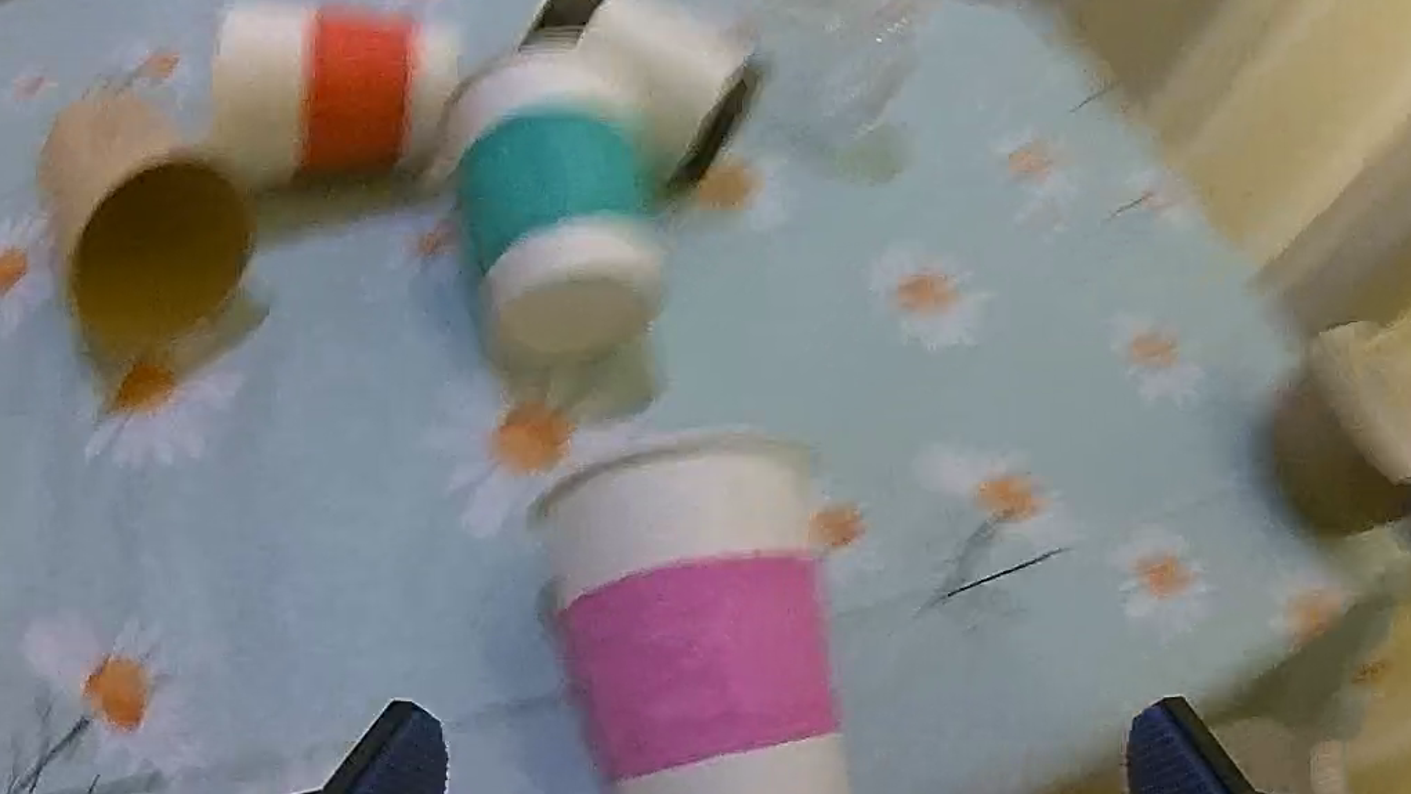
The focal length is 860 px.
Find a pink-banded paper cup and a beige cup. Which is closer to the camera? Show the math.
Pink-banded paper cup: pixel (691, 598), depth ≈ 18.4 cm
Beige cup: pixel (154, 230), depth ≈ 20.6 cm
Compare the depths: 18.4 < 20.6
Closer to the camera: pink-banded paper cup
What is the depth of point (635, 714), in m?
0.183
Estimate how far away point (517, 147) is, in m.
0.244
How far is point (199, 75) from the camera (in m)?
0.285
